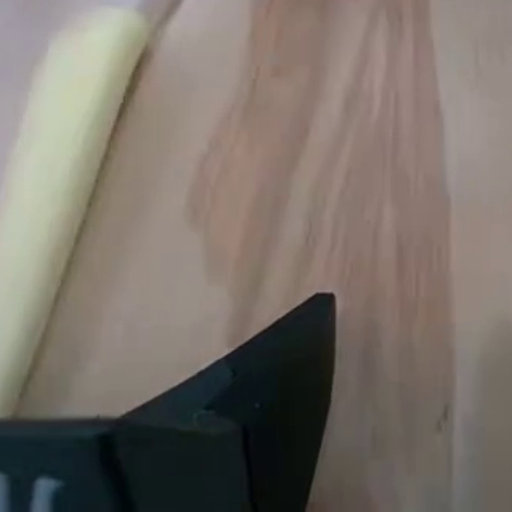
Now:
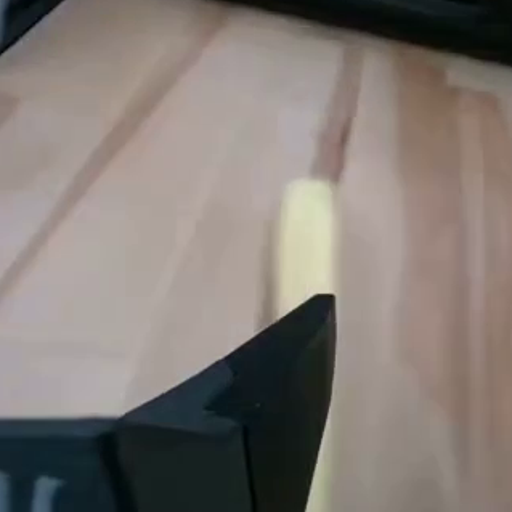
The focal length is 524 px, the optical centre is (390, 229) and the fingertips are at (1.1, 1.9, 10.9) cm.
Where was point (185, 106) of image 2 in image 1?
out of view
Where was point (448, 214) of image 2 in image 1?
[305, 56]
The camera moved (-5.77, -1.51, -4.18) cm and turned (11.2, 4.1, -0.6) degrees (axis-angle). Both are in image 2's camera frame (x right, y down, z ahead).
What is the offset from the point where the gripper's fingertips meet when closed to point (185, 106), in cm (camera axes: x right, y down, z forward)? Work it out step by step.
Match in image 1: out of view, so can't triangulate
Depth by eye ≈ 21.2 cm
Right of the camera = (x - centre x) × depth / focal length = (185 - 390) × 21.2 / 524 = -8.3 cm
Down from the camera = (y - centre y) × depth / focal length = (106 - 229) × 21.2 / 524 = -5.0 cm
From the fingertips = (right, down, depth) - fingertips = (-8.3, -5.0, 21.2) - (1.1, 1.9, 10.9) = (-9.4, -6.9, 10.3) cm
Between the fingers? no
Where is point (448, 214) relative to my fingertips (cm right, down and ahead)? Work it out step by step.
Match in image 1: (305, 56)
Lens distortion: small
Without the rotation = (305, 56) rotated by (-11.2, -4.1, 0.6) degrees = (272, 161)
Parallax in x = 272 - 448 = -176 px
Pixels from centre = 272 - 390 = -118 px
Depth = (focal length × move right - pixels from centre × move ahead) / parallax = (524 × (-5.77) - (-118) × (-4.18)) / (-176) = (-3023.48 - 493.24) / (-176) = -3516.72 / (-176) = 20.0 cm
Right of the camera = (x - centre x) × depth / focal length = (448 - 390) × 20.0 / 524 = 2.2 cm
Down from the camera = (y - centre y) × depth / focal length = (214 - 229) × 20.0 / 524 = -0.6 cm
From the fingertips = (right, down, depth) - fingertips = (2.2, -0.6, 20.0) - (1.1, 1.9, 10.9) = (1.1, -2.5, 9.1) cm
Between the fingers? no
